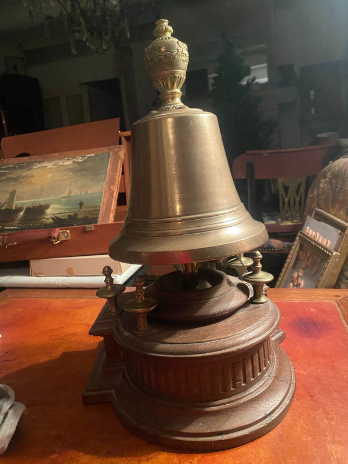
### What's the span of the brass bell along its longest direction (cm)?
29.8

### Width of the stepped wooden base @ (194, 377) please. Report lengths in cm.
25.3

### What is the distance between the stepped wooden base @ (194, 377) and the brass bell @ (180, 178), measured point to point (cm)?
24.4

